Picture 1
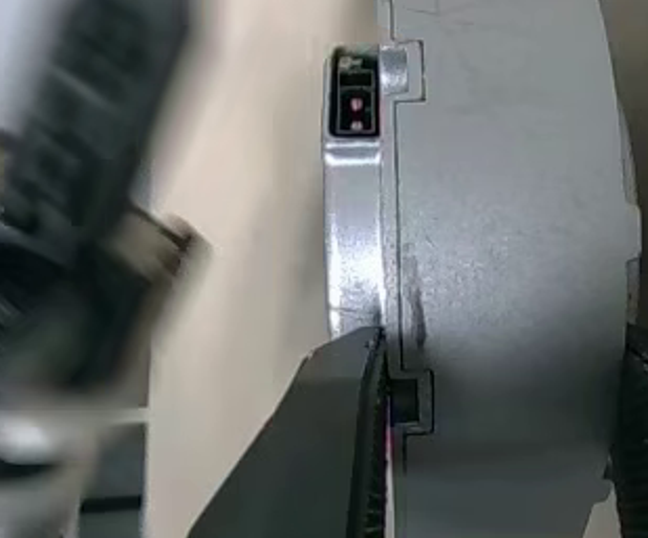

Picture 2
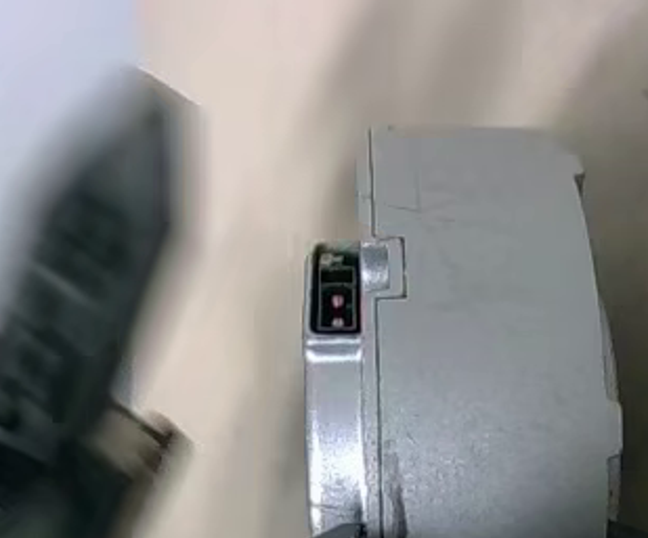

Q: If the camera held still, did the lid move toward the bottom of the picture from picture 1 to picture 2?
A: Yes.
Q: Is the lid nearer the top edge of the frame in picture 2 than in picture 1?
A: No.
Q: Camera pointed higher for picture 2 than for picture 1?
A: Yes.
